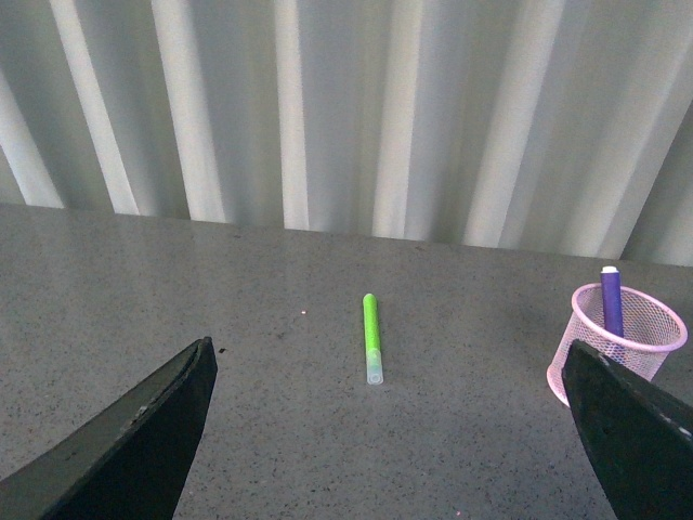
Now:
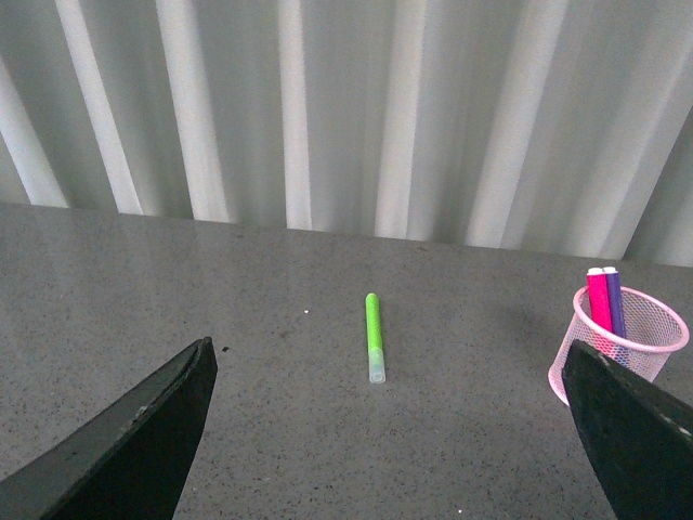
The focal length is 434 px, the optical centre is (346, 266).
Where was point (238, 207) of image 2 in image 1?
[235, 207]
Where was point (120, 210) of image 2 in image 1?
[116, 211]
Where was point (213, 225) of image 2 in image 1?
[210, 226]
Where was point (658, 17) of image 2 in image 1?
[656, 16]
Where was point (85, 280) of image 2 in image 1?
[80, 281]
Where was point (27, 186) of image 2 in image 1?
[23, 187]
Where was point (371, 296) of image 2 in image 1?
[369, 296]
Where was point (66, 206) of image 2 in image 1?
[62, 206]
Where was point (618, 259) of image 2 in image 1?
[616, 258]
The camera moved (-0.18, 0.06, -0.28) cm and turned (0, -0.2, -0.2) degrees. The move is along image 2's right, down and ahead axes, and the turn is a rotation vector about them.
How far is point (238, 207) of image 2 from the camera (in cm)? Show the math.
Same point in image 1: (235, 207)
Lens distortion: small
With the camera's turn undone = (235, 207) rotated by (0, 0.2, 0.2) degrees = (237, 207)
Shift in x = 237 − 238 = -1 px, too small to triangulate
Estimated depth ≈ 71.5 cm
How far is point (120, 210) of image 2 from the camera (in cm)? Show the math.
Same point in image 1: (116, 211)
Lens distortion: small
With the camera's turn undone = (116, 211) rotated by (0, 0.2, 0.2) degrees = (118, 210)
Shift in x = 118 − 120 = -2 px, too small to triangulate
Estimated depth ≈ 73.3 cm
